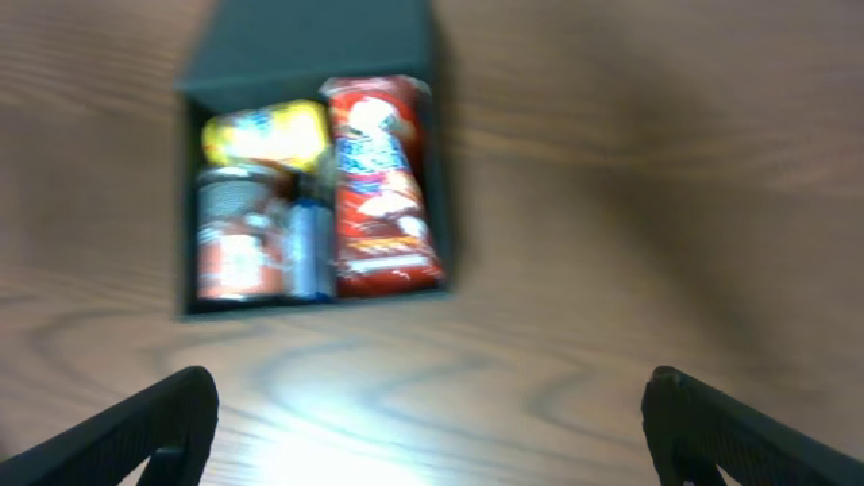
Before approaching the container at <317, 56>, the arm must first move 0.090 metres to the left and 0.061 metres up.
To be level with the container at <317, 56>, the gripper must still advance 0.307 metres.
